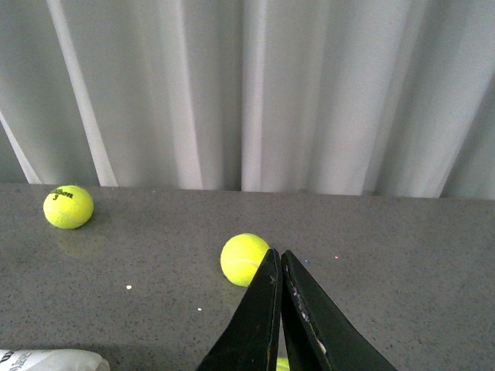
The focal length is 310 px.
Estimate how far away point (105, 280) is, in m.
0.414
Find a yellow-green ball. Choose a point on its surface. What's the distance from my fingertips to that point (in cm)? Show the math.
Where the fingertips would meet: pixel (272, 258), depth ≈ 10.0 cm
Yellow-green ball: pixel (67, 206), depth ≈ 46.5 cm
Ahead = object depth - fingertip depth = 46.5 - 10.0 = 36.5 cm
Right of the fingertips ≈ -28.2 cm
Down from the fingertips ≈ 0.4 cm
Straight-line distance = √(ahead² + right² + down²) = √(36.5² + (-28.2)² + 0.4²) = 46.1 cm
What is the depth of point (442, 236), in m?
0.503
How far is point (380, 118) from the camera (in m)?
0.519
